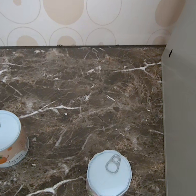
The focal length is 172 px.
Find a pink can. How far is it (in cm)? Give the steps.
Position in the image: (109, 176)
Edges: (86, 177), (131, 179)
Span in pixels = √((131 − 86)² + (179 − 177)²) = 45 px
True span ≈ 7.3 cm
Depth = focal length × true span / span in pixels = 172 × 7.3 / 45 = 27.9 cm
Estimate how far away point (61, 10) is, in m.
0.472
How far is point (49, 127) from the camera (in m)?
0.370
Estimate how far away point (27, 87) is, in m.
0.412
